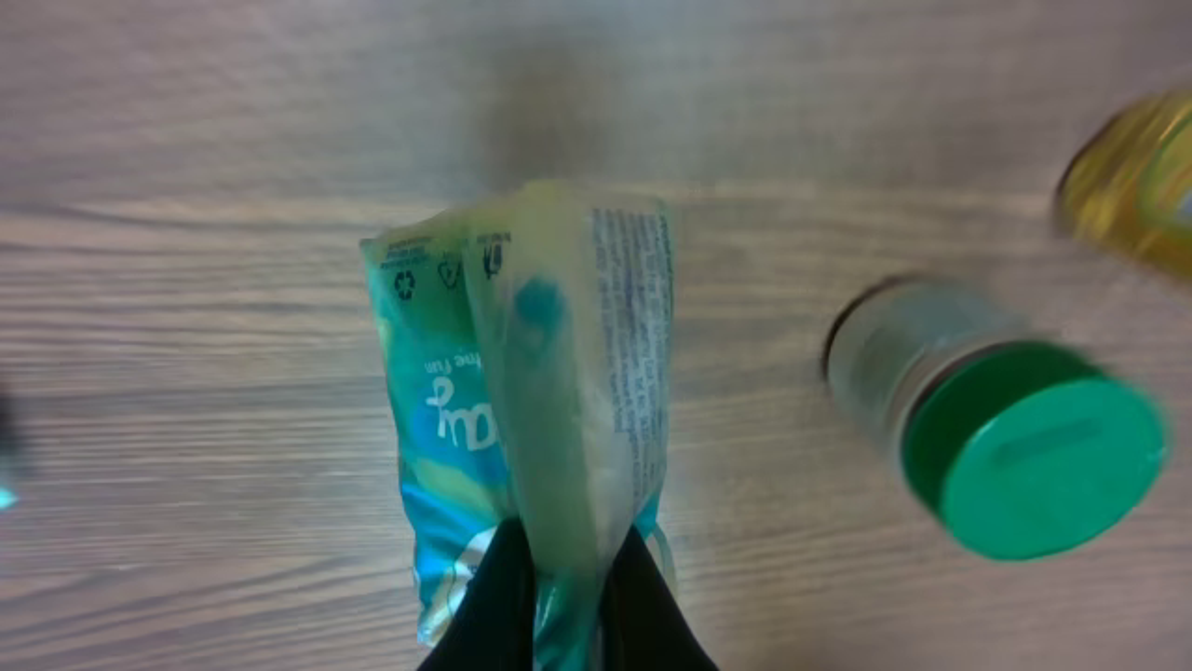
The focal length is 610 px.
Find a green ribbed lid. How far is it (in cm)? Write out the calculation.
Location: (1032, 444)
Edge pixels: (953, 370), (1109, 526)
Span in the image = sqrt((1109 - 953)**2 + (526 - 370)**2) = 221 px
True span ~ 6.6 cm
Distance = focal length * true span / span in the image = 610 * 6.6 / 221 = 18.2 cm
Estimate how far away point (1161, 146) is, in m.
0.197
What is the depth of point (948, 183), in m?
0.221
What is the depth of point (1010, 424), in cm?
16.4
